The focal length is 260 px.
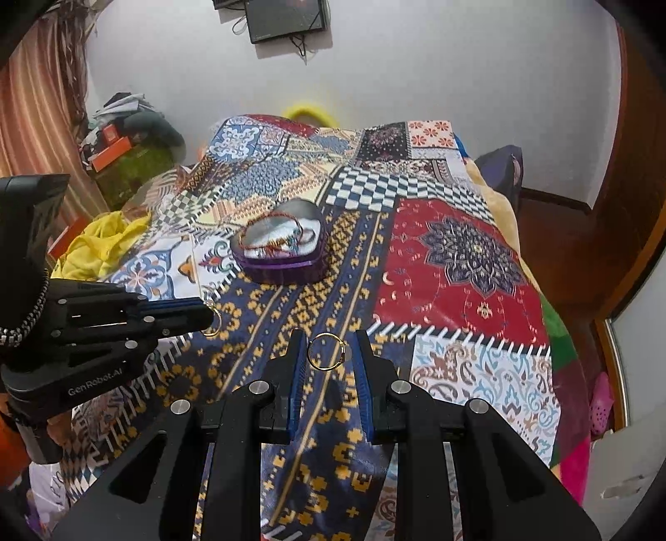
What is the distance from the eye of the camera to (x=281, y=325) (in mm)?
201

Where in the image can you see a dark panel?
(287, 18)

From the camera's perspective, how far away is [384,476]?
4.24 inches

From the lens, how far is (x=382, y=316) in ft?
0.616

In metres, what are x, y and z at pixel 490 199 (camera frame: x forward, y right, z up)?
(0.378, 0.295, 0.136)

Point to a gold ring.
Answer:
(326, 352)

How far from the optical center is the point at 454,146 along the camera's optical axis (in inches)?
21.29

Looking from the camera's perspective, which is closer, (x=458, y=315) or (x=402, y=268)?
(x=458, y=315)

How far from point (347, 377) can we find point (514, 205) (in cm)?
139.0

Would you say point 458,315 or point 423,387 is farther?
point 458,315

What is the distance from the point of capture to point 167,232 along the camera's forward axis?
29.9 centimetres

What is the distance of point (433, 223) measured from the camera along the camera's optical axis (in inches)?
10.10

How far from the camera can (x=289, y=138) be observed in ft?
1.879

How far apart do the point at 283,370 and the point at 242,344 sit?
118 millimetres

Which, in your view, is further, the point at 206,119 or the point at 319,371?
the point at 206,119

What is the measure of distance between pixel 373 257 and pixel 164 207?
66.6 cm

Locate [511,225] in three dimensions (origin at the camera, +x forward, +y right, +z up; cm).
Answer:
(36.9, 33.7, 8.9)

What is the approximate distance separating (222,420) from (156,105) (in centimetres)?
199.1

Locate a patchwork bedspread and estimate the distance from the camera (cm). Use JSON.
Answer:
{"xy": [453, 258], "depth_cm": 21.5}

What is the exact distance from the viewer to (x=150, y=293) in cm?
23.2
